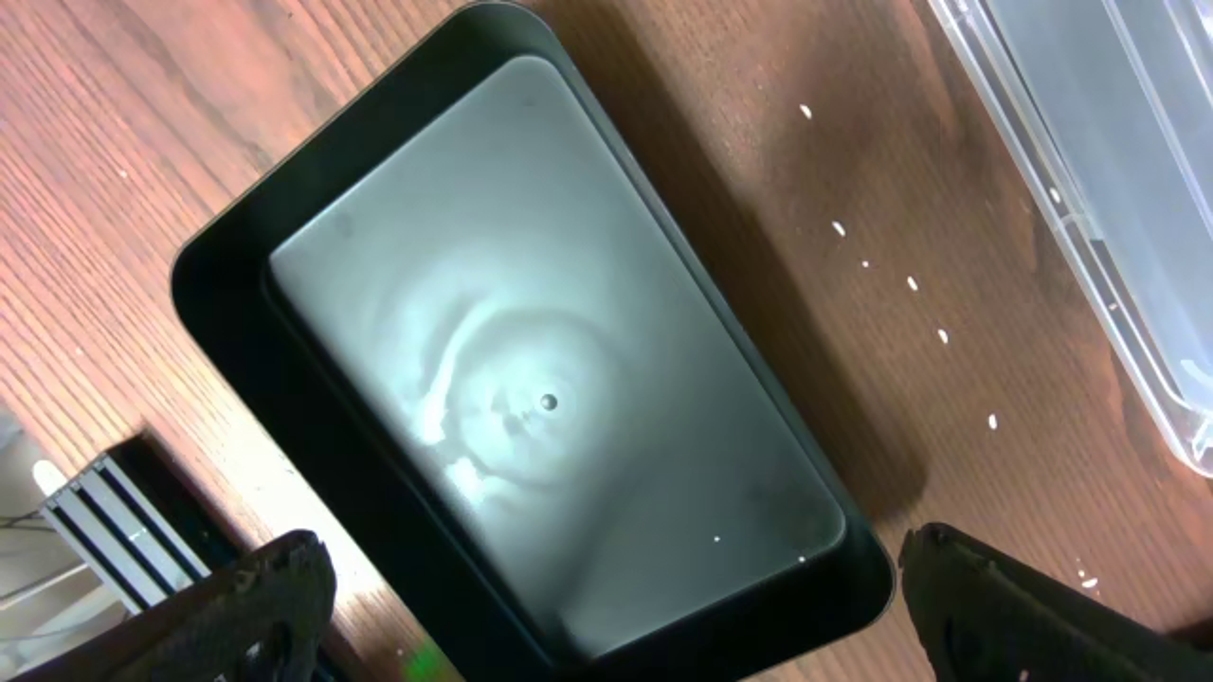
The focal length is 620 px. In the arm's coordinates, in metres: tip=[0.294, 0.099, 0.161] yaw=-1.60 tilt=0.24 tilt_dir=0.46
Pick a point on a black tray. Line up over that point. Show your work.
Black tray: at (457, 315)
Spot straight below the gripper: (655, 326)
Error right in the image ≈ -0.086 m
Error up in the image ≈ 0.001 m
Image right, in the arm's axes = (cos(yaw), sin(yaw)) = (cos(-1.60), sin(-1.60)) = (-0.029, -1.000)
Image up, in the arm's axes = (-sin(yaw), cos(yaw)) = (1.000, -0.029)
Move = error right × image right + error up × image up = -0.086 × (-0.029, -1.000) + 0.001 × (1.000, -0.029) = (0.003, 0.086) m
New position = tip + move = (0.294, 0.099) + (0.003, 0.086) = (0.297, 0.185) m
Length of the move = √(0.003² + 0.086²) = 0.086 m
Lined up before the move (within 0.02 m)? 0.086 ≥ 0.02, so no
